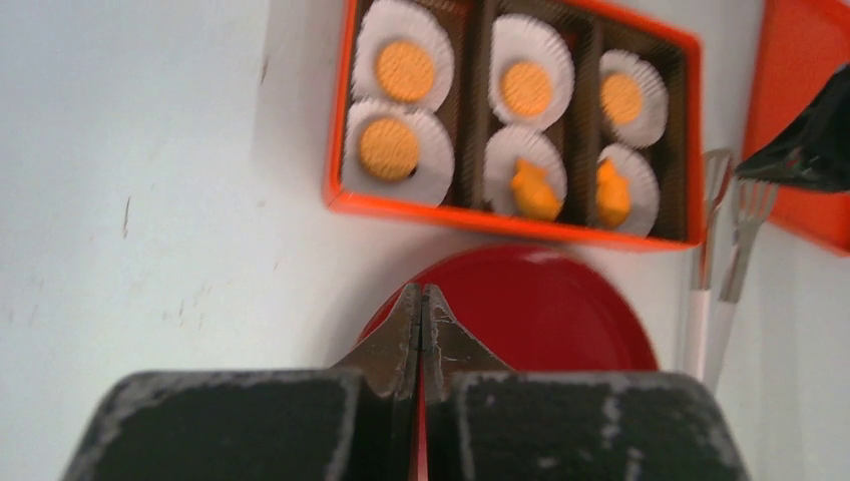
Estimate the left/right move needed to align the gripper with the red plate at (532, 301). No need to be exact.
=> 4 inches to the right
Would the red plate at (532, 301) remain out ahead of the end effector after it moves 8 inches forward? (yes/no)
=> no
